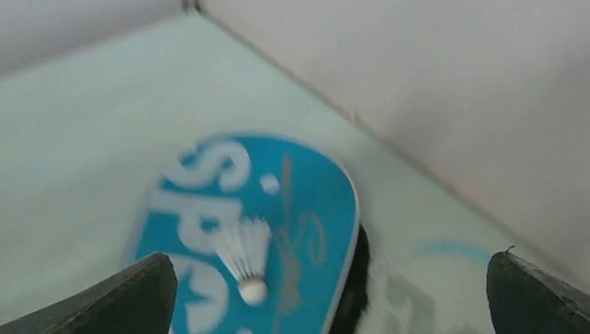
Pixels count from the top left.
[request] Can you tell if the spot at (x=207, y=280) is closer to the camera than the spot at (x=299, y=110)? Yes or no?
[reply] Yes.
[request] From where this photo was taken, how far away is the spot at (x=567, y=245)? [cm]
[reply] 60.7
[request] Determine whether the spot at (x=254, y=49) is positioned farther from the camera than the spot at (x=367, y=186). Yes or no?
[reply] Yes.
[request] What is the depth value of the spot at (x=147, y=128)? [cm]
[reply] 72.2
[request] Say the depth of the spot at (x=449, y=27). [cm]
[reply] 60.7
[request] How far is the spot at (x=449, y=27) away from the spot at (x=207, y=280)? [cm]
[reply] 38.9
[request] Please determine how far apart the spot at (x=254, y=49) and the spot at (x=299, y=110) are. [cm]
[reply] 16.2
